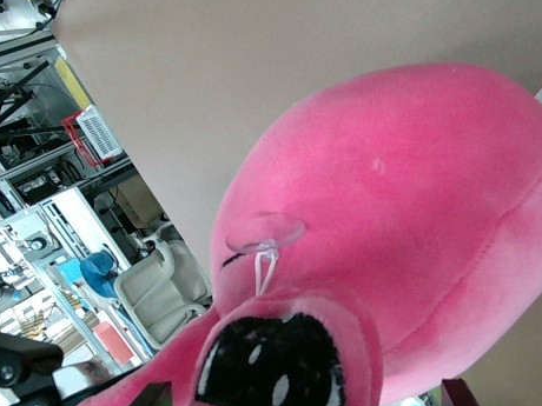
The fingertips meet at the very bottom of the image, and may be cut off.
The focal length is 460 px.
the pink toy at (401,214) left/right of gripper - right
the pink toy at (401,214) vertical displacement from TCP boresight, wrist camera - 0.062 m up
